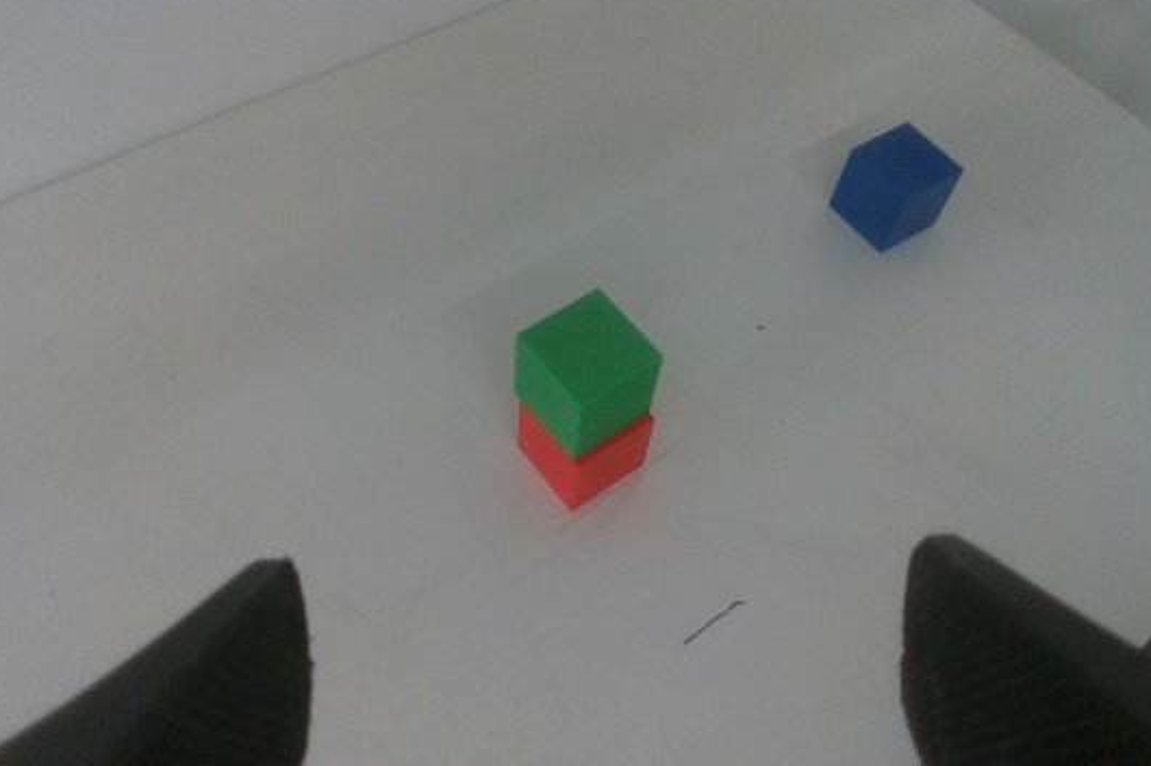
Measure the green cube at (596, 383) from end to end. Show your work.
Physical size ≈ 6.5 cm
Edge pixels: (542, 321), (629, 421)
Size in pixels = √((629 − 542)² + (421 − 321)²) = 133 px
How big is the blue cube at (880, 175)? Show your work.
Physical size ≈ 7.0 cm
Edge pixels: (851, 150), (932, 220)
Size in pixels = √((932 − 851)² + (220 − 150)²) = 107 px
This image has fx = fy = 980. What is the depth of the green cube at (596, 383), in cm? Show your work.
Depth = focal length × physical size / size in pixels = 980 × 6.5 / 133 = 47.9 cm
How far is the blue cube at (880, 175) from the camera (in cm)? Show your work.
Depth = focal length × physical size / size in pixels = 980 × 7.0 / 107 = 64.1 cm
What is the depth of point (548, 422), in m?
0.482
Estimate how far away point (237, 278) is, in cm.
60.9
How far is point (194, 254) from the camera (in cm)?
61.7
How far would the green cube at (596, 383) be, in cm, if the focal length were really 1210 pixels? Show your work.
Depth = focal length × physical size / size in pixels = 1210 × 6.5 / 133 = 59.1 cm
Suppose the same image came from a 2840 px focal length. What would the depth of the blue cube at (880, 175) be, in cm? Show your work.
Depth = focal length × physical size / size in pixels = 2840 × 7.0 / 107 = 185.8 cm
